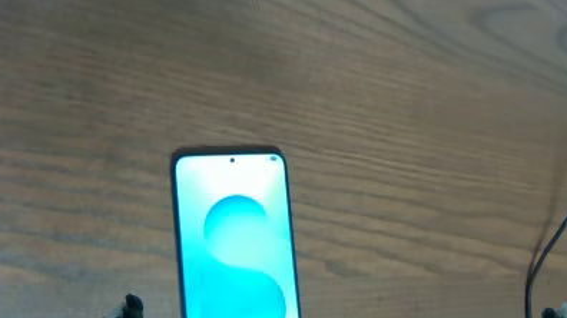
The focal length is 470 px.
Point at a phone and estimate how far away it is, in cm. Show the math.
Pixel: (231, 182)
Endpoints: (179, 282), (295, 272)
Size in pixels = √((295 − 179)² + (282 − 272)²) = 116 px
Real size ≈ 7.4 cm
Depth = focal length × real size / size in pixels = 470 × 7.4 / 116 = 30.0 cm
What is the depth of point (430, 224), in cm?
39.0
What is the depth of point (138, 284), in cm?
27.0
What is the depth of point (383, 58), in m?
0.39
